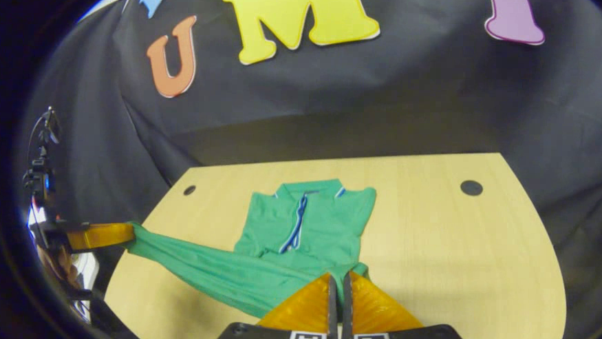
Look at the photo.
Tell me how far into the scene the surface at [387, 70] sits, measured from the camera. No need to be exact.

38 centimeters

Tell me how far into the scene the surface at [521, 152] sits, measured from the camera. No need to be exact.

35 centimeters

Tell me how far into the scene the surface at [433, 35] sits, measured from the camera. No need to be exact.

28 centimeters

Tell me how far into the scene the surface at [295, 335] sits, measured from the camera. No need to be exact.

6 centimeters

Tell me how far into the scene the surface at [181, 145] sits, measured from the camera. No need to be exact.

78 centimeters

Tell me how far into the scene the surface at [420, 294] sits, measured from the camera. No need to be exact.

23 centimeters

